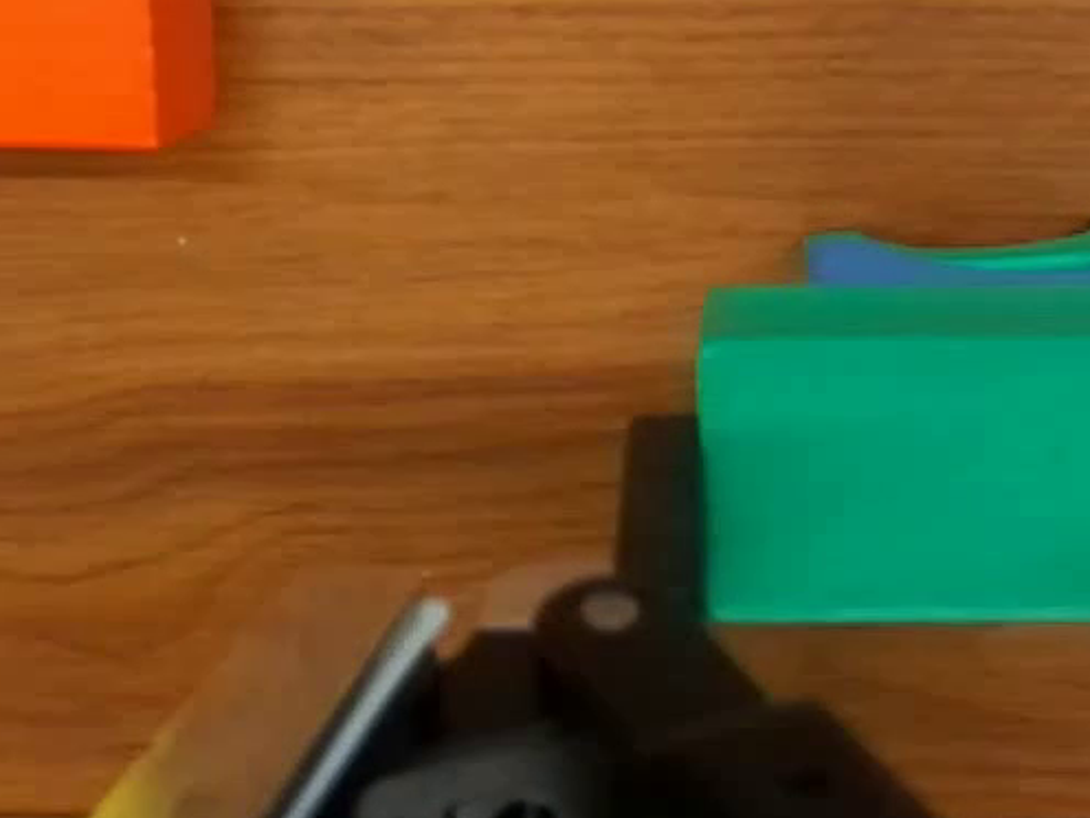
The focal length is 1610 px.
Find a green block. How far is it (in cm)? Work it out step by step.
Location: (1011, 465)
Endpoints: (1011, 289), (1011, 621)
Size in pixels = 621 - 289 = 332 px
Real size ~ 3.4 cm
Distance from the camera = focal length * real size / size in pixels = 1610 * 3.4 / 332 = 16.5 cm
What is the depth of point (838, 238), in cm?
27.3
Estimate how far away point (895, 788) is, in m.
0.094
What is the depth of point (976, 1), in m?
0.266
